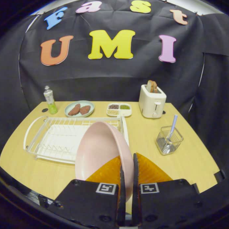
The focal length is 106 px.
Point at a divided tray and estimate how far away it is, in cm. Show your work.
Pixel: (119, 109)
Edge pixels: (106, 109), (131, 109)
Apparent size = 131 − 106 = 25 px
Physical size ≈ 16.0 cm
Distance from the camera = focal length × physical size / apparent size = 106 × 16.0 / 25 = 67.8 cm
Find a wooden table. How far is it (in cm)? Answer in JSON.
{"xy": [147, 140], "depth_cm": 47.4}
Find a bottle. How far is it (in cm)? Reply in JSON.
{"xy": [50, 100], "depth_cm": 53.4}
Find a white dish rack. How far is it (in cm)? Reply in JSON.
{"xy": [55, 140], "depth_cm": 39.4}
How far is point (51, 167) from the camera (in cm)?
26.6
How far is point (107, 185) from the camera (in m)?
0.062
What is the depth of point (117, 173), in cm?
9.4
